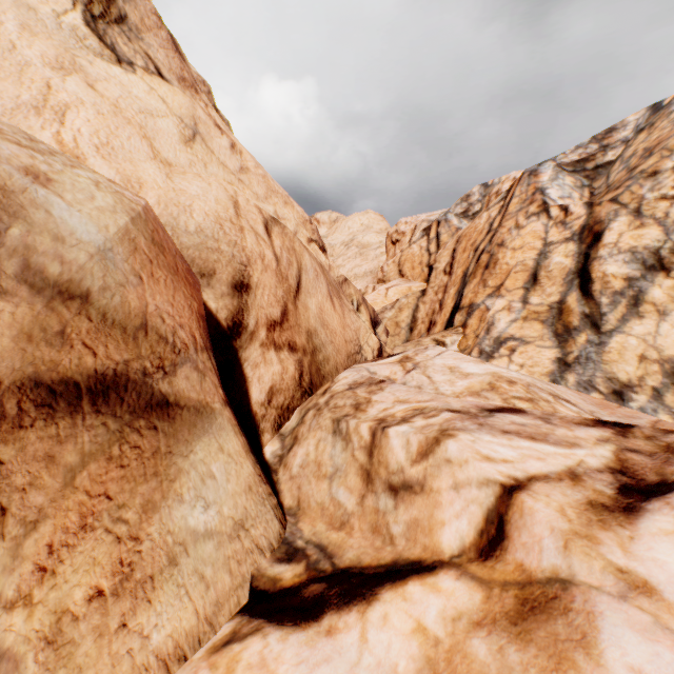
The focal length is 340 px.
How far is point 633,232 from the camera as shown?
34.8 feet

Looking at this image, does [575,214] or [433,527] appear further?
[575,214]

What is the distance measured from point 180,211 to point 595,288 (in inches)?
478

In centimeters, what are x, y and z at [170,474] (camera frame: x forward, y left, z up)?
(349, 173, -142)

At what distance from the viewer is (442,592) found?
7.97ft

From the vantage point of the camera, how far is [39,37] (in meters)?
5.89

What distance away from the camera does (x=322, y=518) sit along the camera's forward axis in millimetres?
4090

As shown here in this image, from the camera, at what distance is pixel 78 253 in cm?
314

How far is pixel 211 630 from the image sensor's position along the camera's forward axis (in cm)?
292

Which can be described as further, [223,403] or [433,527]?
[223,403]

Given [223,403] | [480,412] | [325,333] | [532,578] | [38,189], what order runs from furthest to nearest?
[325,333], [223,403], [480,412], [38,189], [532,578]

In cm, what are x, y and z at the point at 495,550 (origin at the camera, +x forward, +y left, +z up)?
(256, -121, -162)

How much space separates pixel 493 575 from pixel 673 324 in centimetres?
1152

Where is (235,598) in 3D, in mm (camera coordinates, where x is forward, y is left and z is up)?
(3203, 966, -2487)

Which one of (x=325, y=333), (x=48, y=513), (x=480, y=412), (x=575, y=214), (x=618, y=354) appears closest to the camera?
(x=48, y=513)

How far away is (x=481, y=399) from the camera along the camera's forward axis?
5559mm

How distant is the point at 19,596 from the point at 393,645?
99.1 inches

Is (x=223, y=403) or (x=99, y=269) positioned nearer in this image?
(x=99, y=269)

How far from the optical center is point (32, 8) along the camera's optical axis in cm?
615

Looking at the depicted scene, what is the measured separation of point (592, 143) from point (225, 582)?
21299mm

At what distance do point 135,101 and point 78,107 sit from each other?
4.97ft

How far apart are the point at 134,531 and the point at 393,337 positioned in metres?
22.3

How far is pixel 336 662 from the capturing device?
233cm
